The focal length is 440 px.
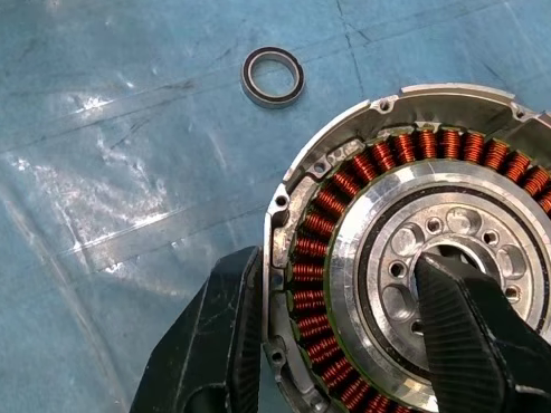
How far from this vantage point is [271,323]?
0.097 metres

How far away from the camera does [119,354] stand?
113mm

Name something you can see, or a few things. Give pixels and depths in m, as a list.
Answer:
- motor housing (381,164): 0.103 m

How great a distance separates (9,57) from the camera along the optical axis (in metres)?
0.130

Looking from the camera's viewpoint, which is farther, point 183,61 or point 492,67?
point 492,67

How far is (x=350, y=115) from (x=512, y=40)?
10.6 centimetres

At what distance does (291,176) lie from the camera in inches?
4.01

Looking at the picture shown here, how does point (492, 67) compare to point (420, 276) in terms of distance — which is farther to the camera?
point (492, 67)

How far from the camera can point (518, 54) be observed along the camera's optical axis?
16.6 cm

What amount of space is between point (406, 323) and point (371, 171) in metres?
0.035

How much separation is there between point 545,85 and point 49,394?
0.624ft

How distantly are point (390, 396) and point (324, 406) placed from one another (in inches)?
0.57

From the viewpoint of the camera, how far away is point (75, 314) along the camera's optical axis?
11.4 cm

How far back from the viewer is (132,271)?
11.9 centimetres

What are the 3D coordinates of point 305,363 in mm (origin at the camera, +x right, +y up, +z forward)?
(7, -35, 96)

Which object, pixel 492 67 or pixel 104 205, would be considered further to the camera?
pixel 492 67

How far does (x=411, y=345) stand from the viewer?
9.5cm

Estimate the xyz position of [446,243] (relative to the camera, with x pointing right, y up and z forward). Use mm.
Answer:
(39, -9, 100)
